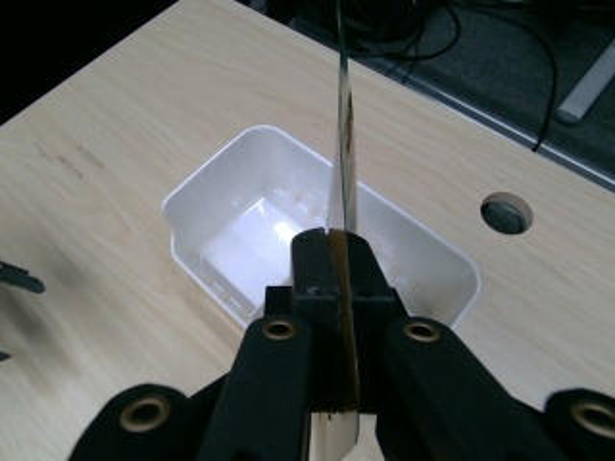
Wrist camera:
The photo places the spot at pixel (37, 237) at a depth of forty-four centimetres.
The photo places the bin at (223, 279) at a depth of forty centimetres.
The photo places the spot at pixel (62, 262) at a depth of forty-two centimetres.
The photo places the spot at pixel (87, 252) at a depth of forty-three centimetres.
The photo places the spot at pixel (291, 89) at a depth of fifty-two centimetres.
